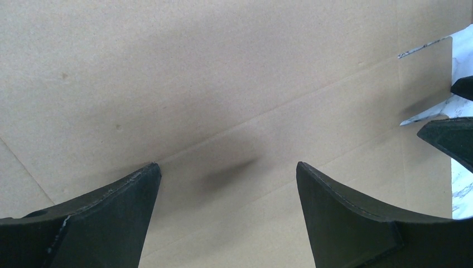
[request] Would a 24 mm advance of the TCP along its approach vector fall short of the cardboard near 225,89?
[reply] Yes
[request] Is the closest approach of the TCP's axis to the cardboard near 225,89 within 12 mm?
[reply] No
